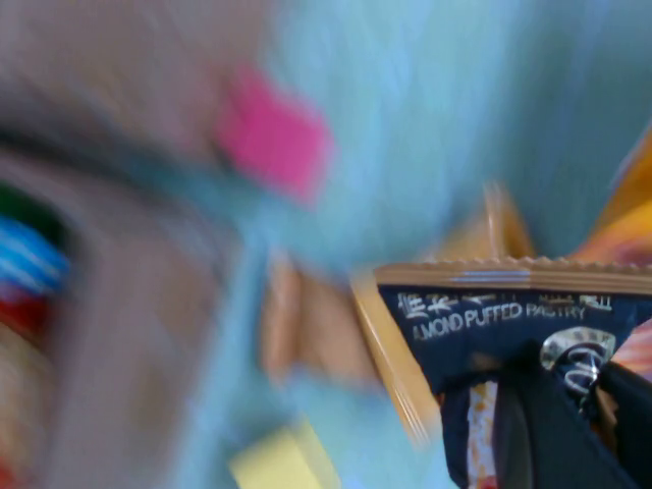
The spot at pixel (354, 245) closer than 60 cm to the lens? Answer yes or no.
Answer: Yes
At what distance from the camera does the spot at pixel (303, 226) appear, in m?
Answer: 0.385 m
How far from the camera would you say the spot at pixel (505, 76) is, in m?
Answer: 0.355 m
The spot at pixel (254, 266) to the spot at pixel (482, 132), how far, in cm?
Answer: 15.9 cm
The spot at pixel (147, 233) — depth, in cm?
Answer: 31.4 cm
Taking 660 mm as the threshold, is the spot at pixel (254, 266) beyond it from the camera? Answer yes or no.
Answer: No
